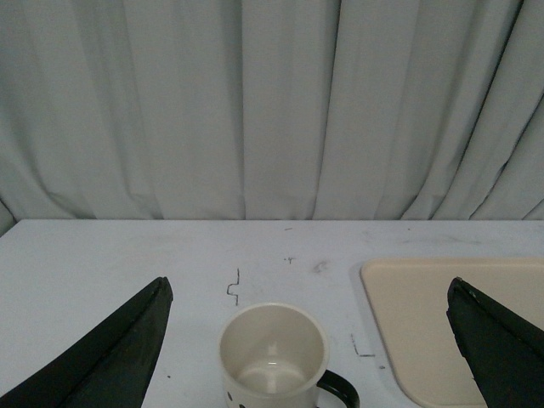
> From fingertips to the mug, what's the distance in cm?
28.9
> Does the end effector have to travel left to line up with the handle? (Y/N)
N
> How much more forward travel do the fingers need to be level with the handle in cm?
8.1
> wrist cam says up or down from the tool axis for the handle?
down
